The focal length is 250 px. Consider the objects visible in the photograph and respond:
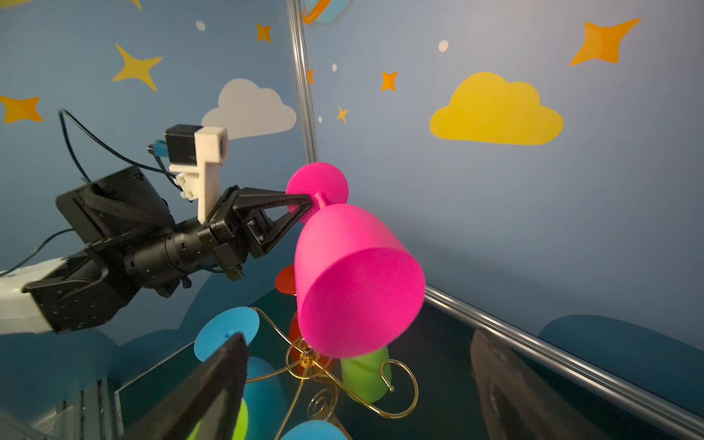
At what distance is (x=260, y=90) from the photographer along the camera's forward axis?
79.3cm

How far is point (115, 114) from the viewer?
1.862 feet

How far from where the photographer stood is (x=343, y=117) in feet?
2.639

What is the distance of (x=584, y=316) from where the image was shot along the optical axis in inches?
20.26

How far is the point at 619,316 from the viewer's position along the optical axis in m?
0.475

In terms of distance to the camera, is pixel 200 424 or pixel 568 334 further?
pixel 568 334

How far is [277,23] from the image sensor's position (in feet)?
2.589

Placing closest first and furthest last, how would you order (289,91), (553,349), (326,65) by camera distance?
(553,349)
(326,65)
(289,91)

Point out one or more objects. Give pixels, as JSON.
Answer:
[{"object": "bowl", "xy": [354, 281]}]

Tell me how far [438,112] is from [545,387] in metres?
0.599

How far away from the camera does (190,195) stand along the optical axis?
0.259m

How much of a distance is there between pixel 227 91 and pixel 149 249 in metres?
0.592

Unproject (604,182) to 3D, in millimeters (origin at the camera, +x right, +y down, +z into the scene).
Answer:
(434, -30, 430)

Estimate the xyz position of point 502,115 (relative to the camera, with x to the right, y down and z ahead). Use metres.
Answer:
(0.300, -0.163, 0.502)

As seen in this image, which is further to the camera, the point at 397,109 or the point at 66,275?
the point at 397,109

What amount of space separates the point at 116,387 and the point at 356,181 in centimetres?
83.8

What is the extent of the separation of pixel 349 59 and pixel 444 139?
0.360m

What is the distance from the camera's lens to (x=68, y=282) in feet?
0.842
